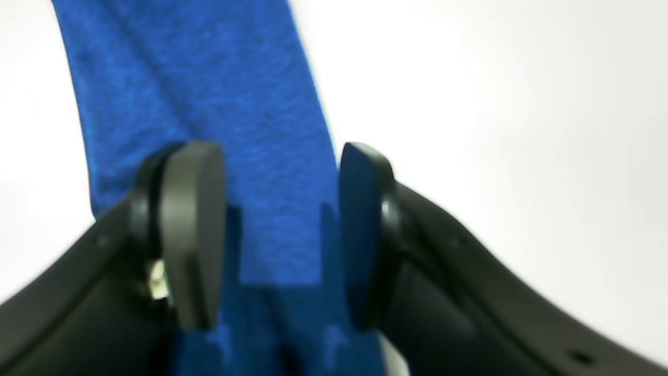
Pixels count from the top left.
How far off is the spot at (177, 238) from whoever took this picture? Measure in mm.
84
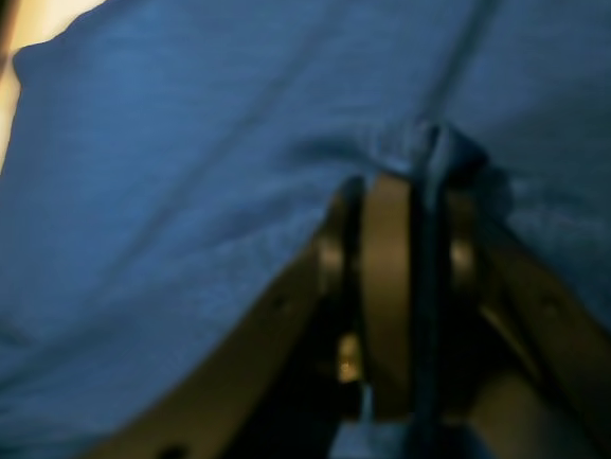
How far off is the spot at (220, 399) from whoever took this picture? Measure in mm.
69
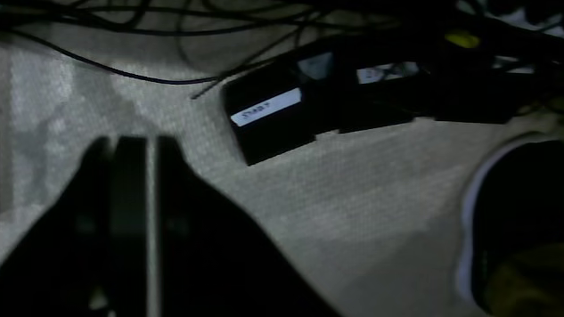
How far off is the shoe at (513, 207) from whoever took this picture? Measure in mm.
678
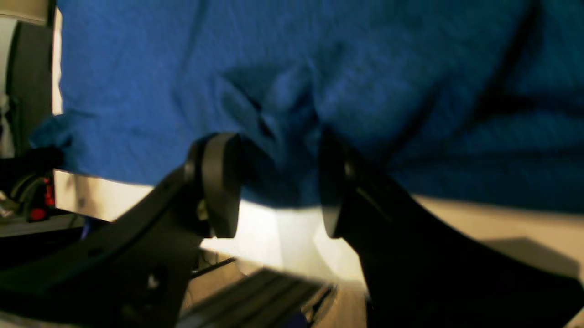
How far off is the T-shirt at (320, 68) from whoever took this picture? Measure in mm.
138
